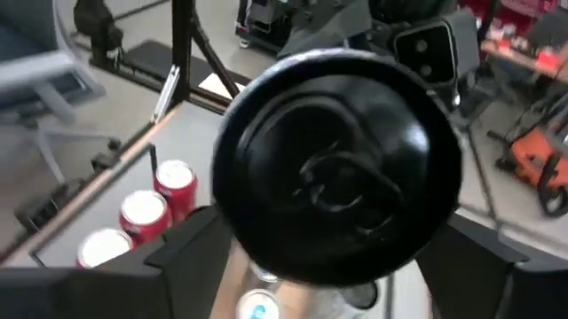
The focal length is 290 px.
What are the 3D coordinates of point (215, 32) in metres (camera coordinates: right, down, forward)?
(-0.701, -1.309, 2.889)

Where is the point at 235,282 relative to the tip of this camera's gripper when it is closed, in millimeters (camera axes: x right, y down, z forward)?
(-91, 180, 359)

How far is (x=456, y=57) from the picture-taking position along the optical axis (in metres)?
0.21

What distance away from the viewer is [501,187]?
241.4cm

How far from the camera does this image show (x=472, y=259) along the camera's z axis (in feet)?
0.23

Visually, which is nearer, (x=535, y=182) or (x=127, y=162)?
(x=127, y=162)

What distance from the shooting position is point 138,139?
2.187 feet

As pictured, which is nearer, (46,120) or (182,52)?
(182,52)

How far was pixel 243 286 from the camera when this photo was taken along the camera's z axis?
467 mm

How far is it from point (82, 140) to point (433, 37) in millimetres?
1880

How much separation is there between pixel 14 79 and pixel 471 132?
346.6cm

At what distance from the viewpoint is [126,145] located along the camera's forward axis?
64.7 cm

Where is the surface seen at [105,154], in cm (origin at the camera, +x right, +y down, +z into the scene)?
(-38.8, -1.5, 61.5)

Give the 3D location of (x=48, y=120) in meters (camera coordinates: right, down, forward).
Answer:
(-1.234, -0.216, 1.481)

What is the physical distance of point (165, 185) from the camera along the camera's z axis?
0.42 m

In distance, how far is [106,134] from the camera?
5.505ft

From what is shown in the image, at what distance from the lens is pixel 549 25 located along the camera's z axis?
2875 millimetres

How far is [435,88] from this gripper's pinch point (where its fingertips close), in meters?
0.18

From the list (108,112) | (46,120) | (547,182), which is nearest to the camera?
(46,120)

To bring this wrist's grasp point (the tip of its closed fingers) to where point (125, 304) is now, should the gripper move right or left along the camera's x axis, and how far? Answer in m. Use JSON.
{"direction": "left", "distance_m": 0.037}

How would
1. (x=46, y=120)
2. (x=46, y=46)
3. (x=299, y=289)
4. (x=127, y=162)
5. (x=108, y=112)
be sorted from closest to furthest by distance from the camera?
(x=299, y=289)
(x=127, y=162)
(x=46, y=46)
(x=46, y=120)
(x=108, y=112)

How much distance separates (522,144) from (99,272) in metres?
3.26

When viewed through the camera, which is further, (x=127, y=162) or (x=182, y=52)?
(x=182, y=52)

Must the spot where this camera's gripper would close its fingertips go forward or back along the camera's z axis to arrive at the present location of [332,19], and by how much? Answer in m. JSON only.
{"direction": "forward", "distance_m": 0.100}

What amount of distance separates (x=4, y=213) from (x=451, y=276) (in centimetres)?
174.8

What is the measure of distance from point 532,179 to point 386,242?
123.68 inches

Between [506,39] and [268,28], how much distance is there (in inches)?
86.42
